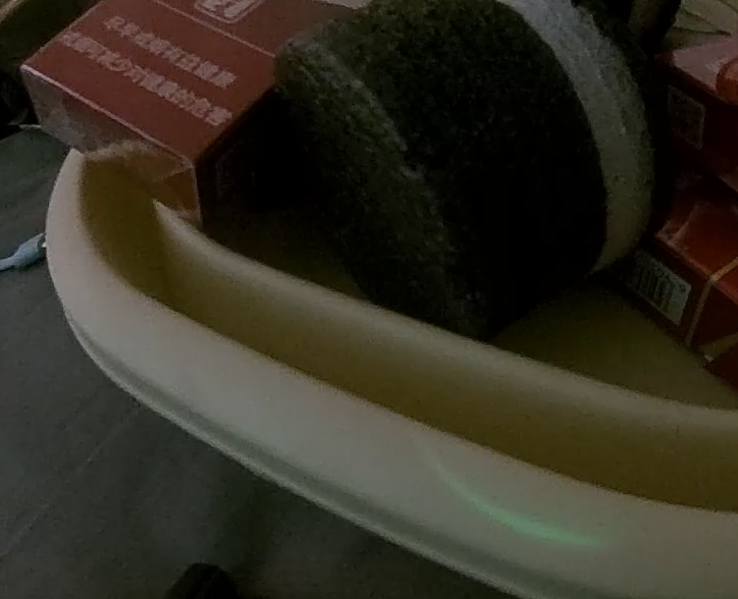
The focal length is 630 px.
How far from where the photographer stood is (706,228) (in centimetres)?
10.0

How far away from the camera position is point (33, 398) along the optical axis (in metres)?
0.149

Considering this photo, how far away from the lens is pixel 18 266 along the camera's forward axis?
0.634 ft

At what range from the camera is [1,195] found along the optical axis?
0.233 metres

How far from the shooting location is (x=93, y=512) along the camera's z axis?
0.123m

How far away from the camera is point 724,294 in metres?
0.092

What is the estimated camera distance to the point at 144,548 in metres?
0.115

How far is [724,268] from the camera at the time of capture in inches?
3.70

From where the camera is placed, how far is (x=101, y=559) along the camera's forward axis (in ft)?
0.376
